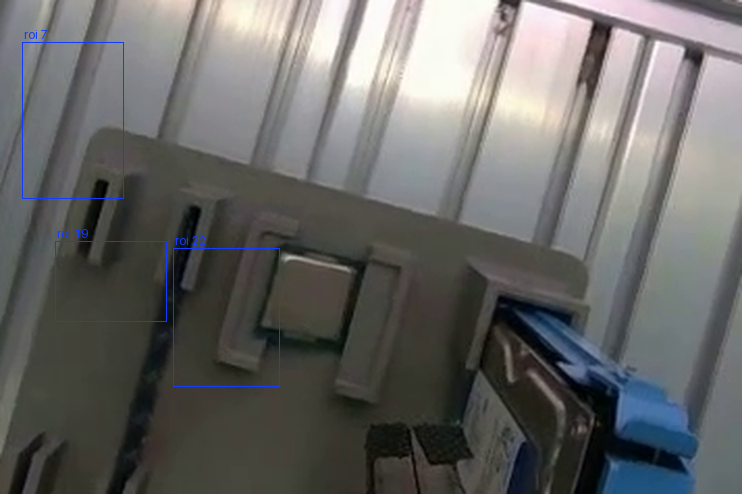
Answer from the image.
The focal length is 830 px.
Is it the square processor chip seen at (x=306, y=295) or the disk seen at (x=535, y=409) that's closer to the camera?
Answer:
Pretty sure it's the disk.
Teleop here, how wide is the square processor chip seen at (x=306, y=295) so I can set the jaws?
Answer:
Around 3 cm across.
